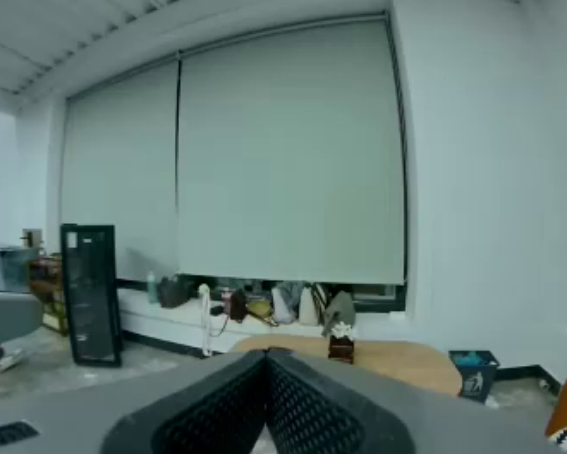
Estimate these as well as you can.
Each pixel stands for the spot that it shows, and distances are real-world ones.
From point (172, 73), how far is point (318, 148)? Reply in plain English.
Somewhere around 1.57 meters.

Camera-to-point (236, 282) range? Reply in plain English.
Roughly 2.40 meters from the viewpoint.

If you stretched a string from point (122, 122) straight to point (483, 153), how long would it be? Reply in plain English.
Straight line: 3.03 meters.

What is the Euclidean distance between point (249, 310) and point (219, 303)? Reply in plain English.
About 0.27 meters.

